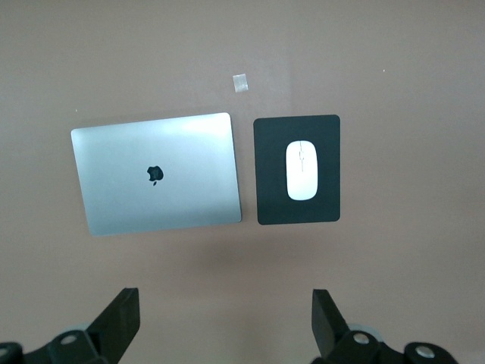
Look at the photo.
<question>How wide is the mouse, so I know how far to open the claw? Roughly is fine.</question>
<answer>Roughly 6 centimeters.</answer>
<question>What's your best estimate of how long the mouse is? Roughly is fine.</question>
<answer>Probably 12 centimeters.</answer>
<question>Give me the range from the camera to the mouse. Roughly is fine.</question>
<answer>I'd say 56 centimeters.</answer>
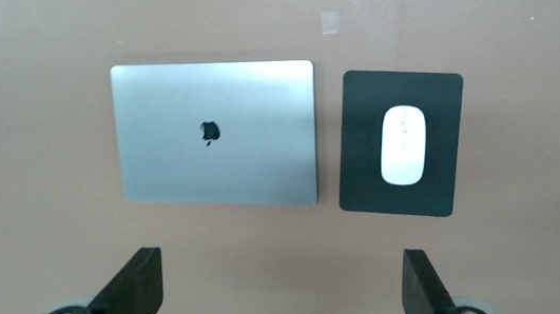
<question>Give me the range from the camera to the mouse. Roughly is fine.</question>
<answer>I'd say 57 centimeters.</answer>
